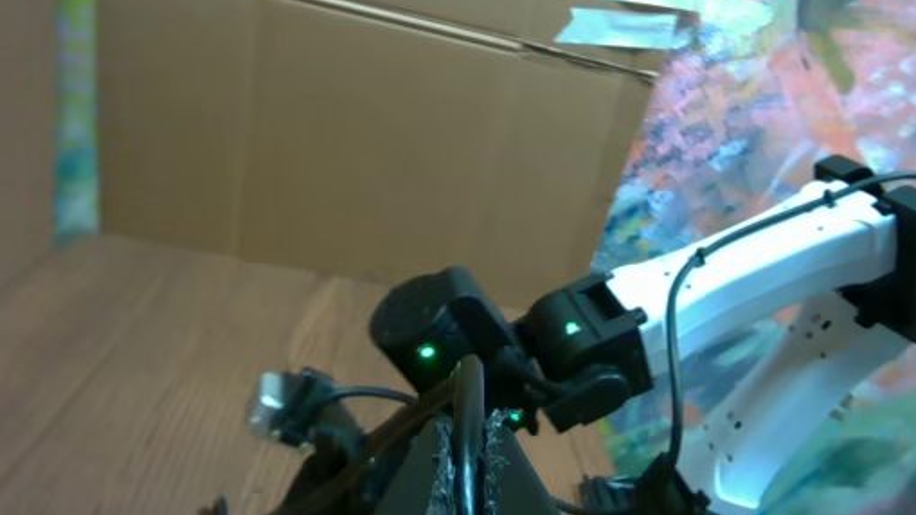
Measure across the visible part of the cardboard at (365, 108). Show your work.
Real size ~ 81.7 cm
Edge pixels: (102, 104), (641, 113)
Apparent size = sqrt((641 - 102)**2 + (113 - 104)**2) = 539 px
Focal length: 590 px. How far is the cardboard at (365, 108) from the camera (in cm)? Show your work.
Distance = focal length * real size / apparent size = 590 * 81.7 / 539 = 89.4 cm
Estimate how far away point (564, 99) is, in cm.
90.6
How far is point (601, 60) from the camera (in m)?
0.886
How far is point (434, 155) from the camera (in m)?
0.922
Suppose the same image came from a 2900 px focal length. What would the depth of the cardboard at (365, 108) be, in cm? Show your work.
Distance = focal length * real size / apparent size = 2900 * 81.7 / 539 = 439.6 cm
